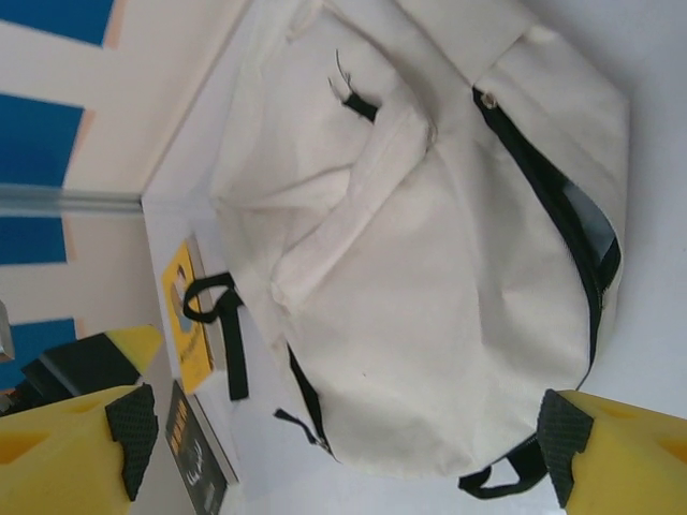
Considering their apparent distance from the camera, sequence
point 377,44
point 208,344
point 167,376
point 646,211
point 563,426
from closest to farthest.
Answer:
point 563,426
point 646,211
point 377,44
point 208,344
point 167,376

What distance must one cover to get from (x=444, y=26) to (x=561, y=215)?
5.59 inches

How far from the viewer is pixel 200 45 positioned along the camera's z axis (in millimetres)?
582

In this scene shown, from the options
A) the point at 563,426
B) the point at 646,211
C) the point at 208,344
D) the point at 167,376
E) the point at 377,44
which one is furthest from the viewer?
the point at 167,376

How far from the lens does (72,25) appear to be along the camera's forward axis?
50.6cm

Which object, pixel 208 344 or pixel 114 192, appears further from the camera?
pixel 114 192

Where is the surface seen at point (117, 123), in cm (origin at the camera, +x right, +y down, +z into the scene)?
(-36.2, -21.7, 67.7)

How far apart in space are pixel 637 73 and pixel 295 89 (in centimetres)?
23.5

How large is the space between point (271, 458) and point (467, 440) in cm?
32.8

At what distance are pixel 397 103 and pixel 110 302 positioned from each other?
2.456 feet

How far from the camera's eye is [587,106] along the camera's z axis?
0.213 m

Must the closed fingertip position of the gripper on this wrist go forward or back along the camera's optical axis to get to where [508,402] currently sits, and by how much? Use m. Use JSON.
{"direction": "forward", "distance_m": 0.133}

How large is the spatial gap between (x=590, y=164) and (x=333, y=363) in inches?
9.43

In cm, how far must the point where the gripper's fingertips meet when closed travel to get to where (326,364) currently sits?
27.6

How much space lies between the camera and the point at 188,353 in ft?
2.121

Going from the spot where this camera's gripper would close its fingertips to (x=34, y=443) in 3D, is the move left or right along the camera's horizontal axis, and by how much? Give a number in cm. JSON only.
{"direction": "left", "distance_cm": 5.4}

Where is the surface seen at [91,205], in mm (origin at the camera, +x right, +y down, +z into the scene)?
(-500, -105, 839)

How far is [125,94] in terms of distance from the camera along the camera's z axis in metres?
0.628

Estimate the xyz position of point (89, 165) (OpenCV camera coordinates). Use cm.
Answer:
(-45.4, -16.6, 75.5)

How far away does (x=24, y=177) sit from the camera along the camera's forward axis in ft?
2.408

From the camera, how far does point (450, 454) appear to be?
0.858 feet

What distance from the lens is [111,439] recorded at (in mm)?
79

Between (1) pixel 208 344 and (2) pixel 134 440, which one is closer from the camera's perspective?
(2) pixel 134 440

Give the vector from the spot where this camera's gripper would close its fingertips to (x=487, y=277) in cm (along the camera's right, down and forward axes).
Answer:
(7.9, -2.3, 13.7)

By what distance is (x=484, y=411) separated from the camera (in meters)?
0.235

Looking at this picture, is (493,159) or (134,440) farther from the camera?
(493,159)

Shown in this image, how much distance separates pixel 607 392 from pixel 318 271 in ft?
0.681
